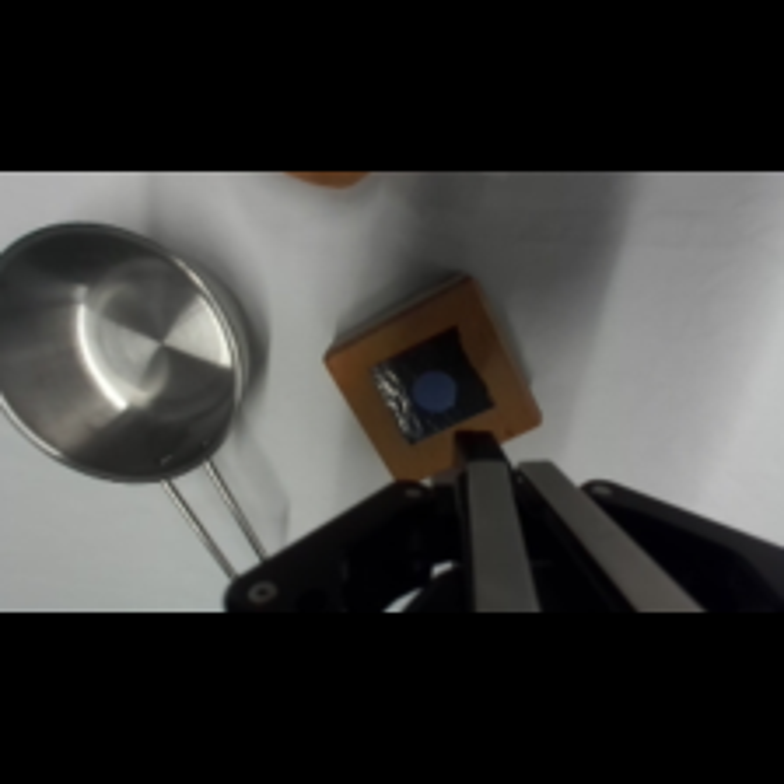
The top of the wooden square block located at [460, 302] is 41 mm above the tabletop.
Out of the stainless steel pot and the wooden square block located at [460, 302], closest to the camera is the wooden square block.
